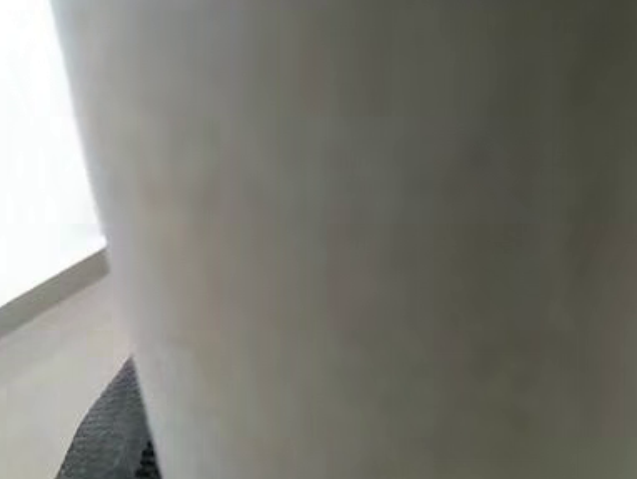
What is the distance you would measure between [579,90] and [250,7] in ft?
0.074

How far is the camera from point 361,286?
0.053 meters

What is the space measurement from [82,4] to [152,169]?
1.4cm

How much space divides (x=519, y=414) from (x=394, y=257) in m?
0.018

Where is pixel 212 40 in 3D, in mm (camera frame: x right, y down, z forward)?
(-7, -14, 46)

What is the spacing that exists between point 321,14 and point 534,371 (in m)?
0.033

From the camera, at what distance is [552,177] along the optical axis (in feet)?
0.154

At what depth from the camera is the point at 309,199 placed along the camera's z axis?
0.050 meters

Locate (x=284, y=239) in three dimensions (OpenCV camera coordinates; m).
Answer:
(-0.003, 0.000, 0.052)

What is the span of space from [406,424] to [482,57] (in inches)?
1.24

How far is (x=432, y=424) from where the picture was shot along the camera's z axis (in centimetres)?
5.8

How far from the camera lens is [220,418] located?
2.48 inches

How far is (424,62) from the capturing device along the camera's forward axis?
0.144ft

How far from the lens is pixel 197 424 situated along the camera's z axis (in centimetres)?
6.5

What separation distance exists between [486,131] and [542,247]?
10 millimetres

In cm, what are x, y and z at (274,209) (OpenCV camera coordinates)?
(-0.3, -0.2, 5.1)

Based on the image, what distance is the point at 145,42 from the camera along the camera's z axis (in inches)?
1.92

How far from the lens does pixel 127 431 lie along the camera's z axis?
7.0cm
